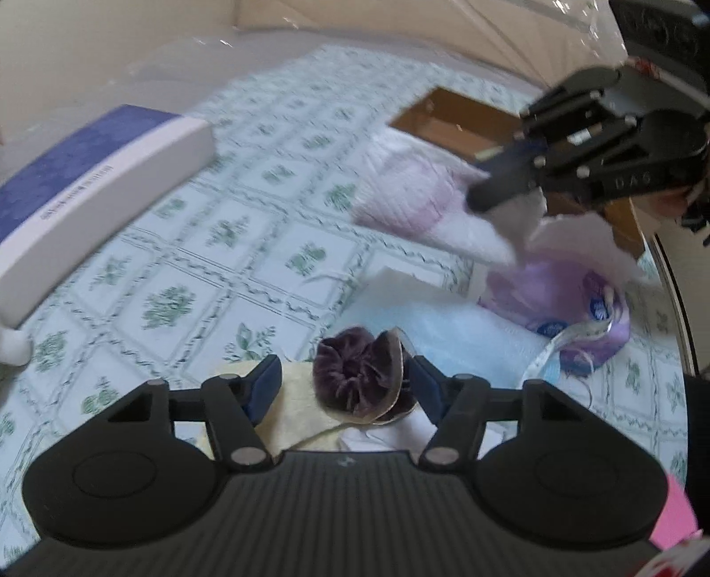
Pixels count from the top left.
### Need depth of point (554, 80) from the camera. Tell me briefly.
Around 37.3 inches.

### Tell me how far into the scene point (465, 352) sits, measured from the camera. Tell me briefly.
About 8.4 inches.

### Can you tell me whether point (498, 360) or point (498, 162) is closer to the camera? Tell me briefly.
Point (498, 162), I think.

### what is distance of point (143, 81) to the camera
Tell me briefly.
Roughly 26.3 inches.

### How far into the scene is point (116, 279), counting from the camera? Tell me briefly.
10.4 inches or so.

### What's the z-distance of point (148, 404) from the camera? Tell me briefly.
It's roughly 2.9 inches from the lens.

